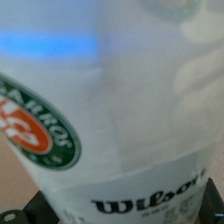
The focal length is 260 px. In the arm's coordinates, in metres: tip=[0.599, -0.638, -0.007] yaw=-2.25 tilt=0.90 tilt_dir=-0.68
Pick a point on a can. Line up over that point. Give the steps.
Can: pixel (133, 67)
Going straight down, the gripper lands at: (132, 197)
Error right in the image ≈ 0.007 m
Error up in the image ≈ -0.020 m (measured in the arm's xy plane; from this camera angle, the point appears above the landing spot)
Image right, in the arm's axes = (cos(yaw), sin(yaw)) = (cos(-2.25), sin(-2.25)) = (-0.628, -0.778)
Image up, in the arm's axes = (-sin(yaw), cos(yaw)) = (0.778, -0.628)
Move = error right * image right + error up * image up = 0.007 * (-0.628, -0.778) + (-0.020) * (0.778, -0.628) = (-0.020, 0.007) m
Goal = tip + move = (0.599, -0.638) + (-0.020, 0.007) = (0.579, -0.631) m
Distance to move = sqrt((-0.020)^2 + 0.007^2) = 0.021 m
Lined up already (within 0.02 m)? 0.021 >= 0.02, so no
